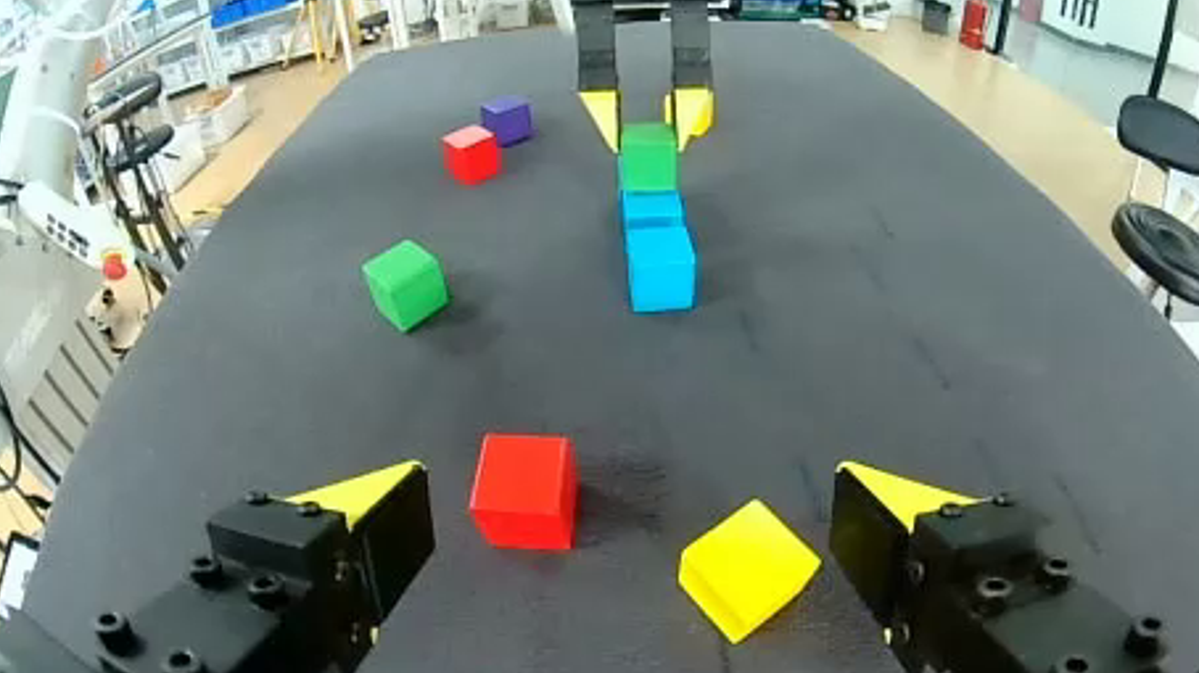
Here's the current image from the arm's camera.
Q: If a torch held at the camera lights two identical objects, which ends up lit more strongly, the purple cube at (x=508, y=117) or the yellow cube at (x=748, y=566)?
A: The yellow cube.
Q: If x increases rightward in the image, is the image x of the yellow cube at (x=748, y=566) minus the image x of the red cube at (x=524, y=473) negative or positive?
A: Positive.
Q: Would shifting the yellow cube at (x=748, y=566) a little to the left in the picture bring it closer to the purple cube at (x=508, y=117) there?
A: Yes.
